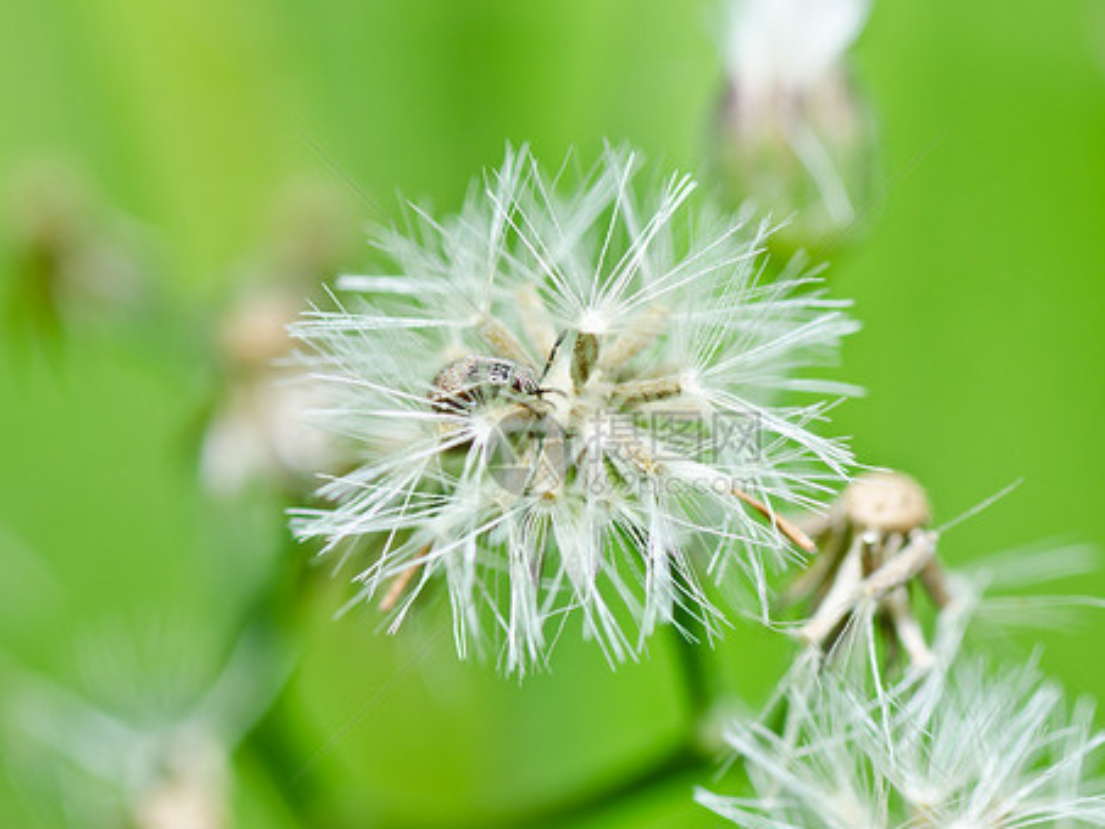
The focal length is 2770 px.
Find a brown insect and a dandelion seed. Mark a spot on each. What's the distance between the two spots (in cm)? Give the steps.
Brown insect: at (481, 381), depth ≈ 9.2 cm
Dandelion seed: at (572, 410), depth ≈ 9.3 cm
Difference in the image plane ≈ 0.3 cm
Depth difference = 9.3 - 9.2 = 0.1 cm
Straight-line distance = √(difference in the image plane² + depth difference²) = √(0.3² + 0.1²) = 0.3 cm
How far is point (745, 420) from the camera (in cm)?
9.4
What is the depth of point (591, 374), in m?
0.09
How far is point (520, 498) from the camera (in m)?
0.09
